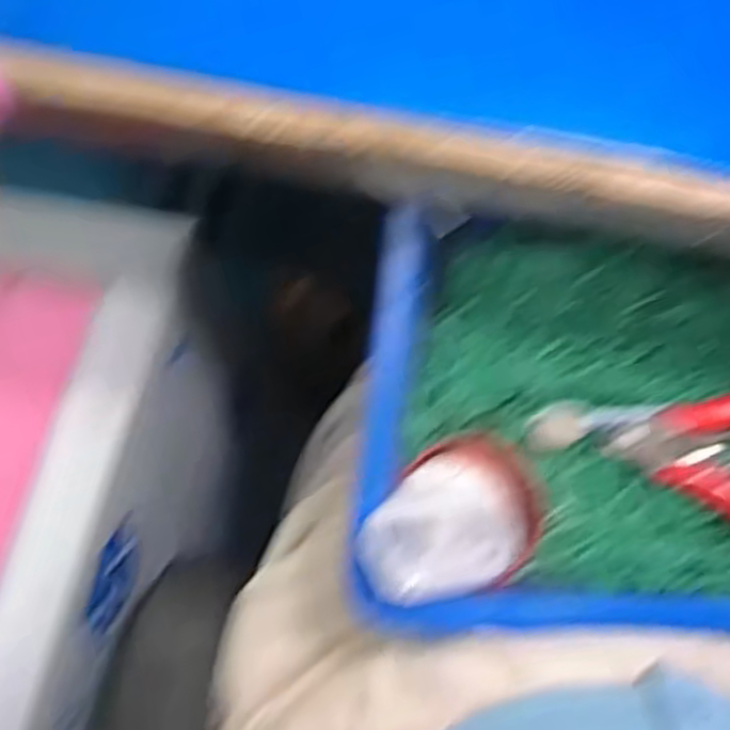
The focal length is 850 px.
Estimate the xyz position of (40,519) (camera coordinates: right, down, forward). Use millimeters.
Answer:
(-159, 74, 445)

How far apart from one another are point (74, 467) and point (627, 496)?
274mm

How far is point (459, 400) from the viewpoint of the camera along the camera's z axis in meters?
0.417

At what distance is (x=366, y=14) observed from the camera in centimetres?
41.6

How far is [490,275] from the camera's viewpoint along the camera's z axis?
0.429 m

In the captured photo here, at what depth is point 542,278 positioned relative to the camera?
432 mm

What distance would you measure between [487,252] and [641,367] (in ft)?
0.318

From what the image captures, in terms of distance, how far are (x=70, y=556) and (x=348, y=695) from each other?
16.0cm

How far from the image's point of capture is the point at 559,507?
397mm

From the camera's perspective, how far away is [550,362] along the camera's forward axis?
408mm

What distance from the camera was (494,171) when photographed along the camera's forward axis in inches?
12.54

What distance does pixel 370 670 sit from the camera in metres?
0.384

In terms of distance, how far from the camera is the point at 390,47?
1.390 ft

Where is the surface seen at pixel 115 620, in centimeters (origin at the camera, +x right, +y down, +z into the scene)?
(-13.6, 13.8, 49.9)

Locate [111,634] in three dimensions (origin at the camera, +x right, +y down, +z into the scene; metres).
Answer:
(-0.137, 0.144, 0.495)
